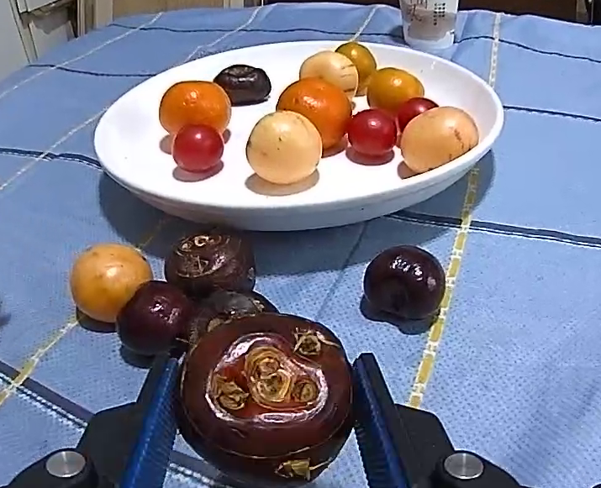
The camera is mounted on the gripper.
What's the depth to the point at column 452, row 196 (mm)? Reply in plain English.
The point at column 452, row 196 sits 283mm from the camera.
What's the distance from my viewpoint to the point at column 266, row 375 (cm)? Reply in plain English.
The point at column 266, row 375 has a depth from the camera of 11.0cm.
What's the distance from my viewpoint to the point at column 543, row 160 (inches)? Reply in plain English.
The range from the camera to the point at column 543, row 160 is 12.2in.
